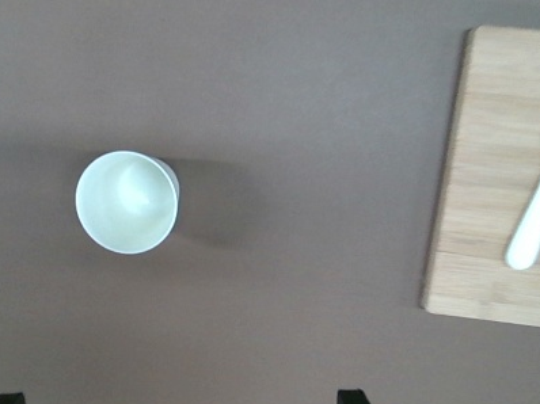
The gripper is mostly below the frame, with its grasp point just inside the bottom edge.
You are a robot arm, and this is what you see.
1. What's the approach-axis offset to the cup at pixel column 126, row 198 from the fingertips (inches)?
11.7 in
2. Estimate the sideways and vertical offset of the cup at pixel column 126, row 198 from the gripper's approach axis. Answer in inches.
2.5 in left, then 1.3 in up
